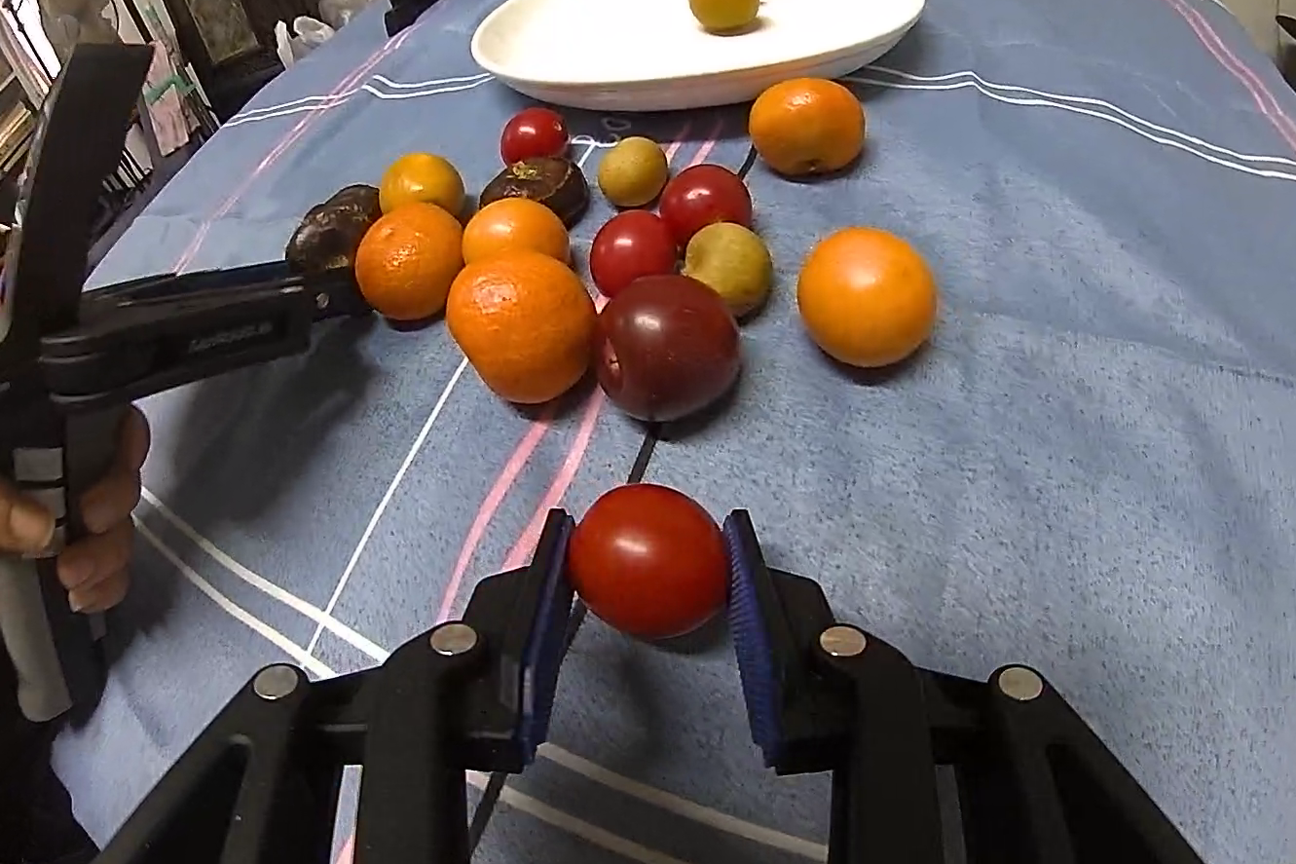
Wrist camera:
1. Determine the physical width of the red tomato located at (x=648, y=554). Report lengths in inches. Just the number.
1.2
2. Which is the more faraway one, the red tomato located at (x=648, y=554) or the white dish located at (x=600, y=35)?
white dish
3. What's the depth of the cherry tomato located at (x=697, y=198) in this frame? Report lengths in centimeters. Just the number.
18.4
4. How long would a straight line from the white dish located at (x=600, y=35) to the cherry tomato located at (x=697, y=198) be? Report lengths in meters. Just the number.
0.213
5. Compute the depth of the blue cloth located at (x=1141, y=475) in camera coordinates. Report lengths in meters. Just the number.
0.119
